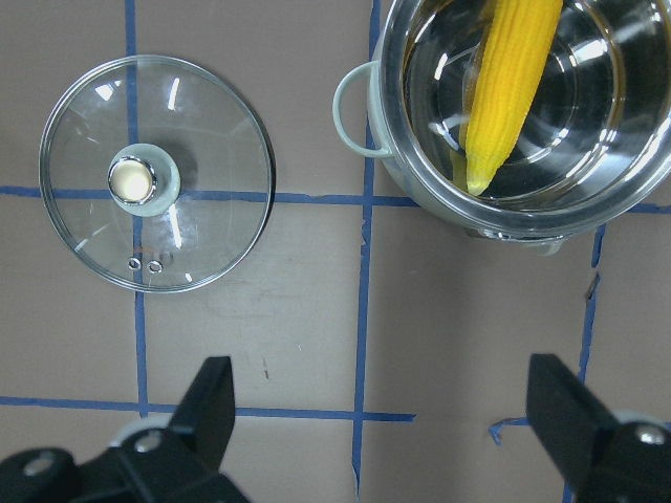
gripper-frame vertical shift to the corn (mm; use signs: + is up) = 120
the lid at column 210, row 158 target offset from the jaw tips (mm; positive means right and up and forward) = -155, 59, 353
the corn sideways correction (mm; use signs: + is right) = 115
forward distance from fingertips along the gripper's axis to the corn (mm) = 270
